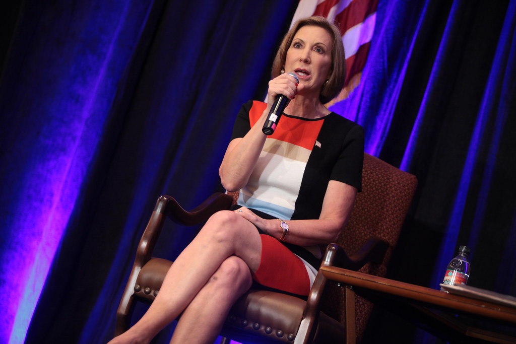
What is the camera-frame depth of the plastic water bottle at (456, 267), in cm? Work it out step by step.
Edge pixels: (466, 245), (453, 285)
True size across the line of sight ≈ 10.2 cm
Apparent size = sqrt((466 - 453)^2 + (285 - 245)^2) = 42 px
Focal length ≈ 2360 px
Depth = focal length * true size / apparent size = 2360 * 10.2 / 42 = 573.1 cm
